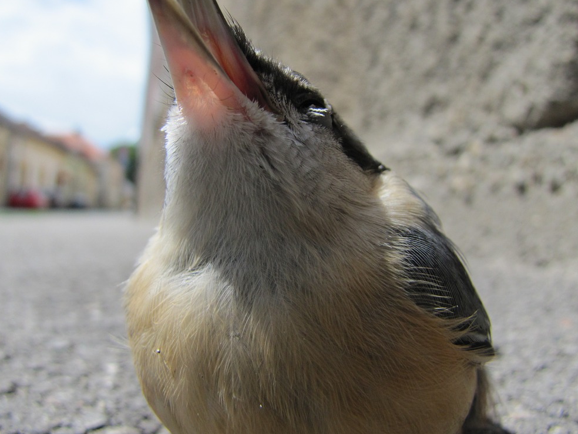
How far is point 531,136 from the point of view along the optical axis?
3801 mm

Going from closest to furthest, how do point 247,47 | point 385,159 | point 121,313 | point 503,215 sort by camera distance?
1. point 247,47
2. point 121,313
3. point 503,215
4. point 385,159

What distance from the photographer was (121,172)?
7327cm

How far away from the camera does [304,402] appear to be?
107 centimetres

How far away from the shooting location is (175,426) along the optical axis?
3.84ft

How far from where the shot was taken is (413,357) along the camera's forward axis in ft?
3.78

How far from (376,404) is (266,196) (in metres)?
0.53

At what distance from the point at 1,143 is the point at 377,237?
38.2 metres

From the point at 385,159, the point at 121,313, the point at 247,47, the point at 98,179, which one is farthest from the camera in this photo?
the point at 98,179

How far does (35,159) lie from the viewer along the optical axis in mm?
41095

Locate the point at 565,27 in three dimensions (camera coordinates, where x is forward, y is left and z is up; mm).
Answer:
(3513, -1865, 1284)

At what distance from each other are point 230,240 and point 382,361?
0.45 m

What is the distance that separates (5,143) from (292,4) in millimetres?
34897

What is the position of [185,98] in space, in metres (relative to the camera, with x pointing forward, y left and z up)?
(1.23, 0.25, 0.29)

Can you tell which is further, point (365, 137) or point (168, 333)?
point (365, 137)

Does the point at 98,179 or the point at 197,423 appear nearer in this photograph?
the point at 197,423

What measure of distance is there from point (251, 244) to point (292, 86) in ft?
1.50

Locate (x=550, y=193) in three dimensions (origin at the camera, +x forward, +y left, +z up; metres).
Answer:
(3.67, -1.82, 0.17)

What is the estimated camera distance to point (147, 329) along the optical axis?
1.23 m

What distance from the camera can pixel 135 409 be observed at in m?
1.93

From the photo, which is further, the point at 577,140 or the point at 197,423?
the point at 577,140

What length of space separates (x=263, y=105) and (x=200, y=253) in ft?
1.35

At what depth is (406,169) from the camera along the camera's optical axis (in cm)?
457
